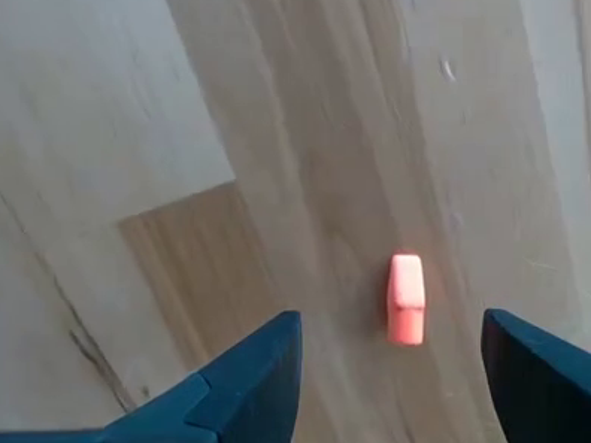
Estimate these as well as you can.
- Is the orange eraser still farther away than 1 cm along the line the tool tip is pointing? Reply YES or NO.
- YES
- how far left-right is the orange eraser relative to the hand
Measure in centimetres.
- right by 0.5 cm
